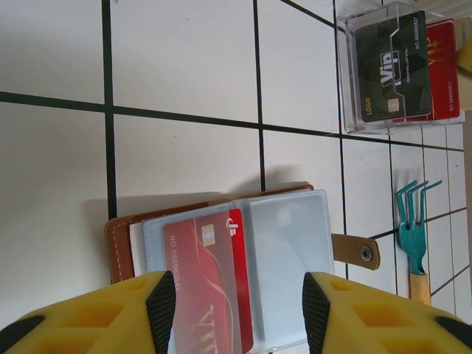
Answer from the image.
If the black credit card seen at (x=394, y=73) were pushed straight toward the red VIP card seen at (x=203, y=247), which way would it move from the camera's view, right or left? Answer: left
An arrow in the image starts at the red VIP card seen at (x=203, y=247) and ends at the black credit card seen at (x=394, y=73). Ignoring vertical movement, which way does it point, left or right? Answer: right
Calling sorted(objects, key=lambda o: o.y) on pixel coordinates with y pointing down, which is last, the red VIP card seen at (x=203, y=247) or the black credit card seen at (x=394, y=73)? Answer: the red VIP card
If a horizontal line swept up the image from its bottom edge, which would it touch first, the red VIP card seen at (x=203, y=247) or the black credit card seen at (x=394, y=73)? Answer: the red VIP card
A crop window starts centred on the image; to bring it closer to the brown card holder seen at (x=348, y=247), should it slide right or left? Answer: right
After a horizontal flip of this frame, like a selfie preview, where would the brown card holder seen at (x=348, y=247) appear: right or left? Answer: left
